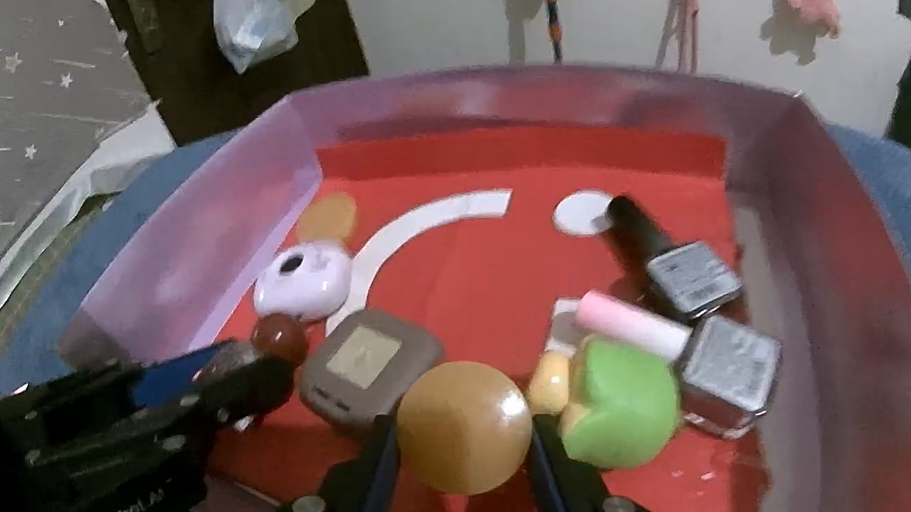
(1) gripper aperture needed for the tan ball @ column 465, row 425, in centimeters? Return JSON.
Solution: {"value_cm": 3.7}
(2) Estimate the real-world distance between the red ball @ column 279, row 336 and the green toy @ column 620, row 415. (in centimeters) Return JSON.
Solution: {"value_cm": 13.6}
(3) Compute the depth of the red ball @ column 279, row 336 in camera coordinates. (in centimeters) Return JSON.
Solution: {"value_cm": 17.0}
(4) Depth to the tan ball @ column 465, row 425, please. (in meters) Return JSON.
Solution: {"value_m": 0.110}
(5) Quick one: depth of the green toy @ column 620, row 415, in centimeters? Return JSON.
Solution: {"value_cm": 10.5}
